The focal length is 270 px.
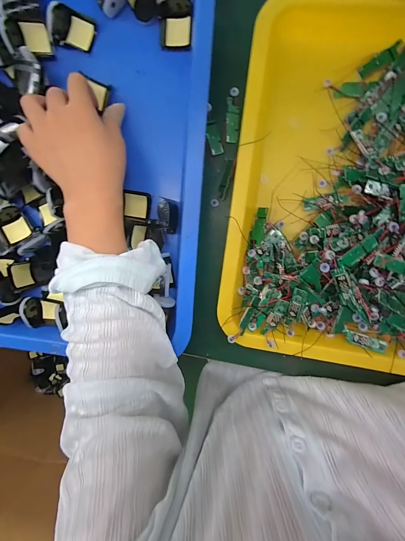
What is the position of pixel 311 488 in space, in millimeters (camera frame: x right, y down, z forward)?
(77, 152, 201)

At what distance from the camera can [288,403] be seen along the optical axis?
27.0 cm

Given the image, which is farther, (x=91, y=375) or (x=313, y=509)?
(x=91, y=375)

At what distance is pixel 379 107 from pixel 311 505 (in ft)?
1.08

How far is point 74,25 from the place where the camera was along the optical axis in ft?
0.91

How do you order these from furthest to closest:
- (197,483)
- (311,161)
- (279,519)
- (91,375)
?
(311,161) → (91,375) → (197,483) → (279,519)

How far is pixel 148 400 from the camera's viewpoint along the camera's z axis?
261 mm

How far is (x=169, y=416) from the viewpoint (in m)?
0.28

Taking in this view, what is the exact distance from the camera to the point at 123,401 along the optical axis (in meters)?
0.25

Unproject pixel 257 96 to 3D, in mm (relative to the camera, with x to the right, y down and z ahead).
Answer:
(51, -160, 241)

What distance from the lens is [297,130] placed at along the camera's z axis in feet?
0.87

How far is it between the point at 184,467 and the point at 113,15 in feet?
1.41

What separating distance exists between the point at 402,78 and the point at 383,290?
195 millimetres

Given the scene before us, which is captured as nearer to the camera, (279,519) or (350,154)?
(279,519)

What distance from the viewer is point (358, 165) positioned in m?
0.25

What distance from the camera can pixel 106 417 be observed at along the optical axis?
227 millimetres

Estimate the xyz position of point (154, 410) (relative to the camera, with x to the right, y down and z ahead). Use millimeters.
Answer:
(-45, 131, 270)

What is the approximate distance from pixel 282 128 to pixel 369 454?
0.962ft

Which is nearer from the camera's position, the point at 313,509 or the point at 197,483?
the point at 313,509

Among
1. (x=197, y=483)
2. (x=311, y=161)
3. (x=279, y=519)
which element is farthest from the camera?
(x=311, y=161)

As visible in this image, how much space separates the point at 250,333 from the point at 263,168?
6.68 inches

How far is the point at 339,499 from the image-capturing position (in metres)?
0.20

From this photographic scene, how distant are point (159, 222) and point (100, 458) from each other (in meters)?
0.21
